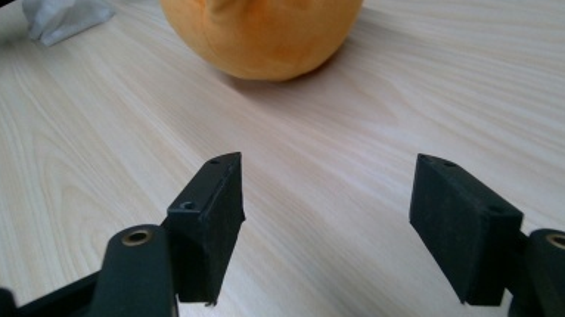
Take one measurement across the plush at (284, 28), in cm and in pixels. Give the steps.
Actual size ≈ 11.0 cm
Edges: (174, 28), (350, 28)
Apparent size = 350 - 174 = 176 px
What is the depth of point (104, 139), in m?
0.238
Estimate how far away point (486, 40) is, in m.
0.219
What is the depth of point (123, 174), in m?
0.212
